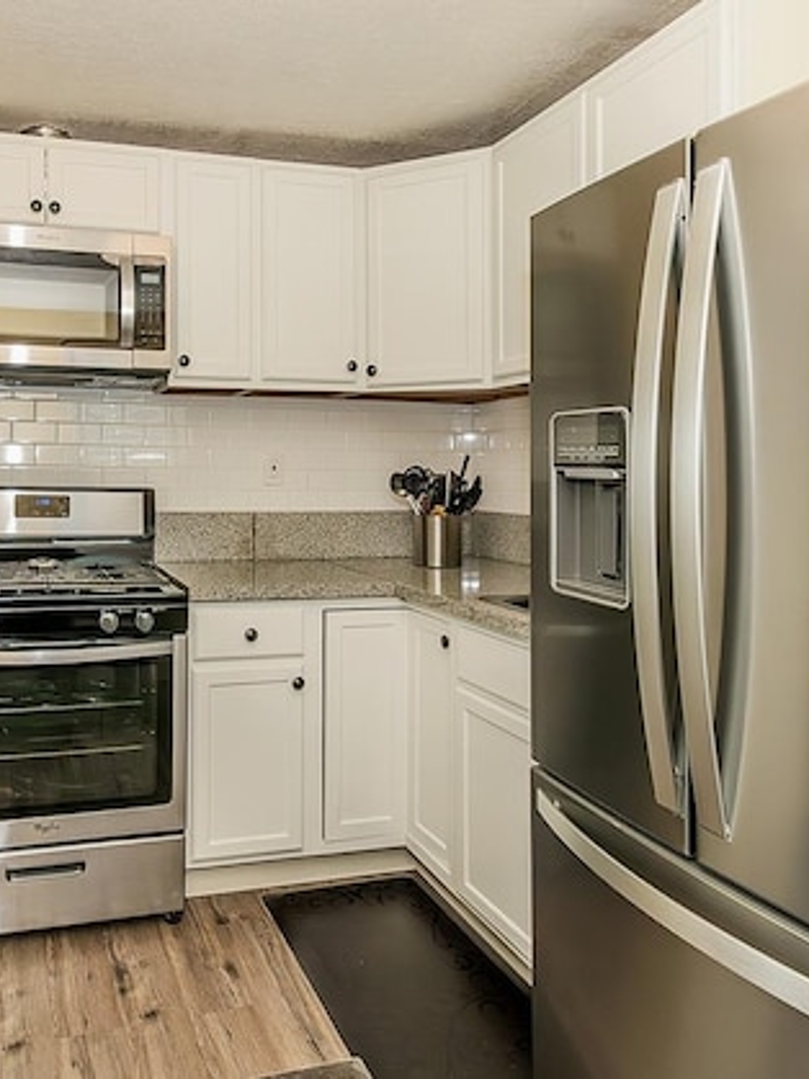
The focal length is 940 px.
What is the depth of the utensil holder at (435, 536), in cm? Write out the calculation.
Endpoints: (437, 510), (437, 570)
Real span: about 20.0 cm
Span in the image = 570 - 510 = 60 px
Depth = focal length * real span / span in the image = 940 * 20.0 / 60 = 313.3 cm
